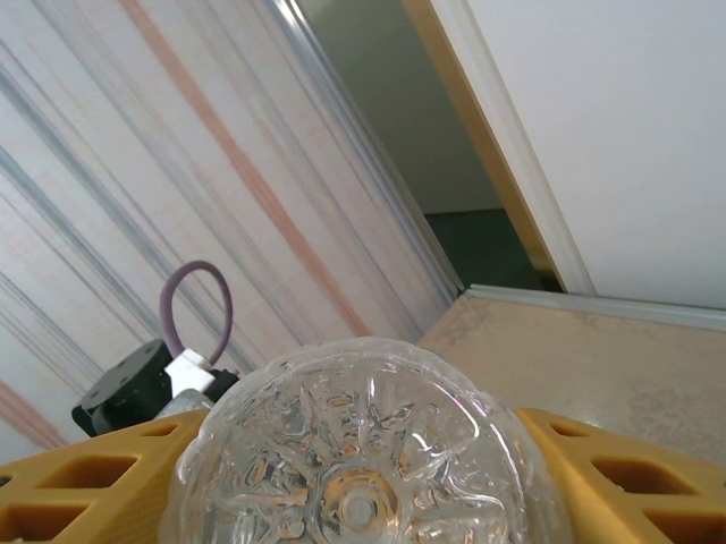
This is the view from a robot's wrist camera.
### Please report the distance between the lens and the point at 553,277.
92.4cm

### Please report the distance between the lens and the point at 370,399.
8.0cm

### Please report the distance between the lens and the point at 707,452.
48.7cm

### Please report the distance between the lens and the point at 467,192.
322.7cm

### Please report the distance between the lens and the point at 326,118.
90.4cm

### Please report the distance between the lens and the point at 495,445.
7.4cm

